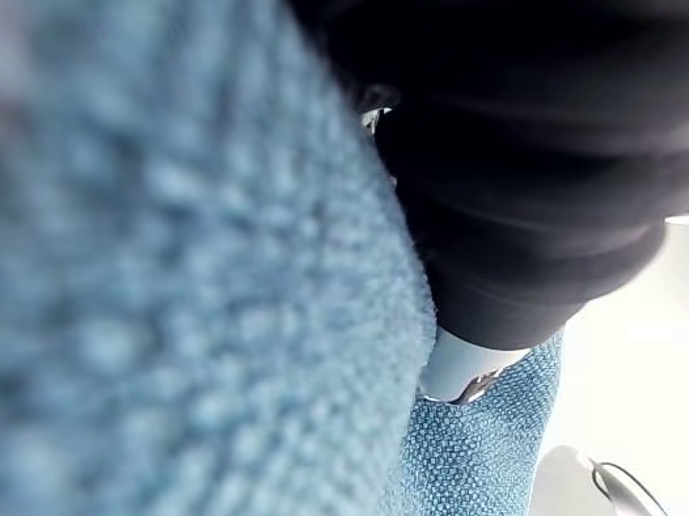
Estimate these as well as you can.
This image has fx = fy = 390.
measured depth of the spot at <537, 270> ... 71 millimetres
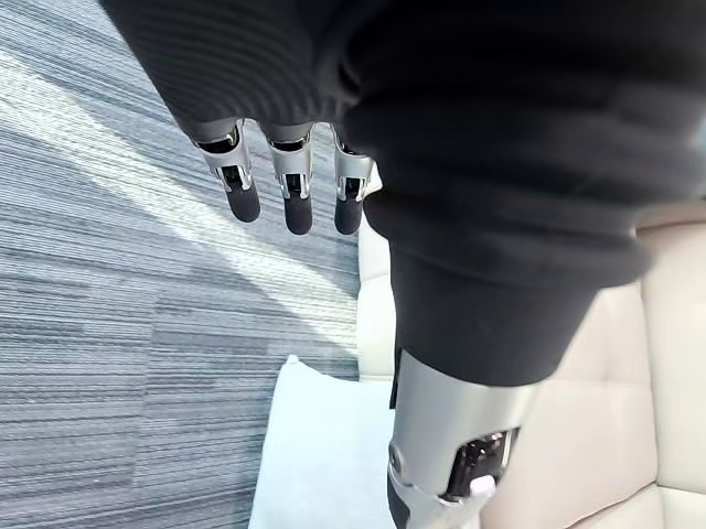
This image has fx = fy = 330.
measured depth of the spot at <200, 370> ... 517 millimetres
